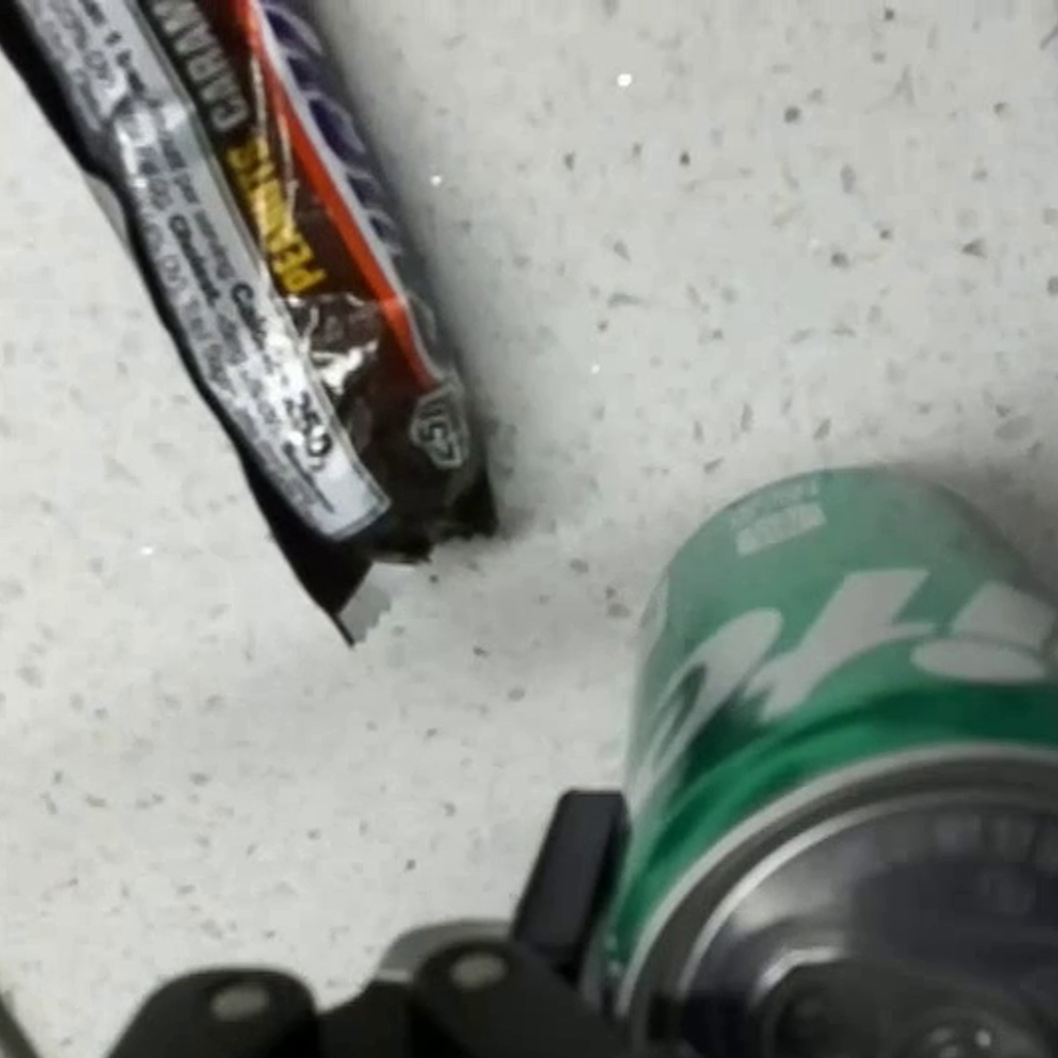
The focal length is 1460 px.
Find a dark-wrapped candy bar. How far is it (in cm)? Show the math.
Pixel: (270, 278)
Edges: (161, 306), (385, 179)
Size in pixels = √((385 - 161)² + (306 - 179)²) = 257 px
Physical size ≈ 3.2 cm
Depth = focal length × physical size / size in pixels = 1460 × 3.2 / 257 = 18.2 cm
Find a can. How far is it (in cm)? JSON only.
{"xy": [877, 637], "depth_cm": 13.9}
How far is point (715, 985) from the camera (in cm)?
12.6
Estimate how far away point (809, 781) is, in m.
0.121
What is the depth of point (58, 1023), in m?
0.262
